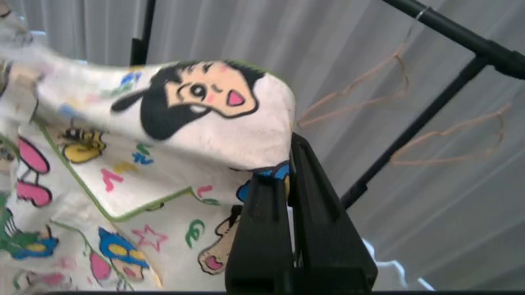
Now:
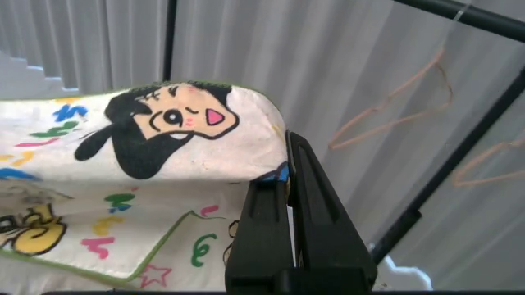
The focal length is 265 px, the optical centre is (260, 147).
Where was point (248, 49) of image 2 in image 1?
[231, 16]
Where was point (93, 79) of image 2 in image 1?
[64, 24]
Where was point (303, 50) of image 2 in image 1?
[286, 25]
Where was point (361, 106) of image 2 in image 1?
[334, 88]
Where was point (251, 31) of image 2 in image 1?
out of view
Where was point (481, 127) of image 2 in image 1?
[424, 117]
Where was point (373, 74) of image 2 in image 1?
[349, 58]
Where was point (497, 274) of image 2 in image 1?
[427, 247]
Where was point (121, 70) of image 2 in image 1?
[96, 19]
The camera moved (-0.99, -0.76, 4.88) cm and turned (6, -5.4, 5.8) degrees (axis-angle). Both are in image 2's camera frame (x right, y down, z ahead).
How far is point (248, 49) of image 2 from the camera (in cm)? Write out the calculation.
Same point in image 1: (231, 16)
Lens distortion: small
With the camera's turn undone = (231, 16) rotated by (-6, 5.4, -5.8) degrees = (246, 52)
Disparity in y = 52 - 49 = 3 px, too small to triangulate
Depth by eye ≈ 121.6 cm
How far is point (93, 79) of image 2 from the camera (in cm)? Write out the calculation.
Same point in image 1: (64, 24)
Lens distortion: small
With the camera's turn undone = (64, 24) rotated by (-6, 5.4, -5.8) degrees = (98, 80)
Disparity in x = 98 - 93 = 5 px, too small to triangulate
Depth by eye ≈ 170.9 cm
